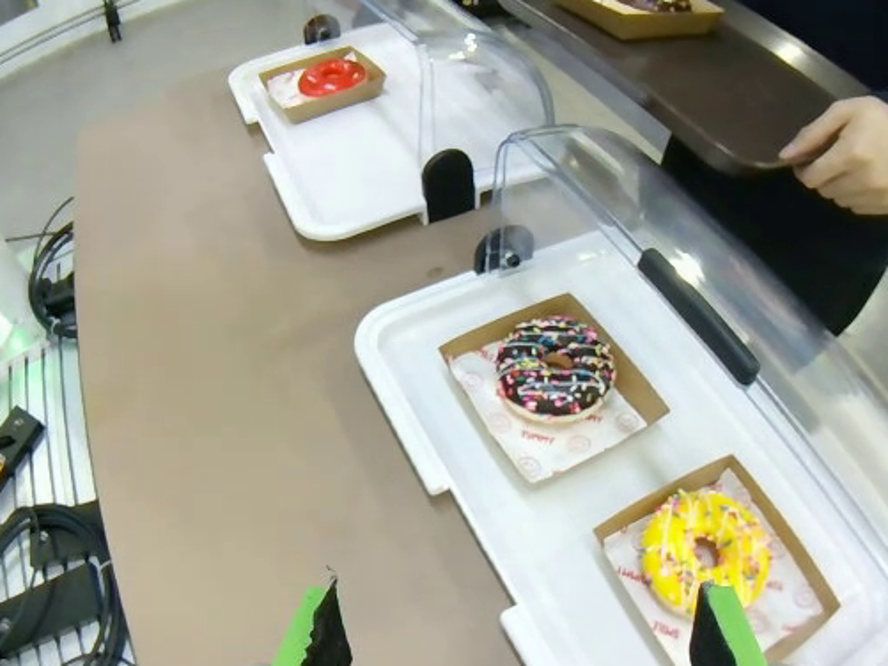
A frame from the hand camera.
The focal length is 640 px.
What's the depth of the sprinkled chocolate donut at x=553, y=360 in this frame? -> Roughly 49.5 cm
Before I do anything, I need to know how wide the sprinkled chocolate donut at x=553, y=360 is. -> Roughly 9.1 cm
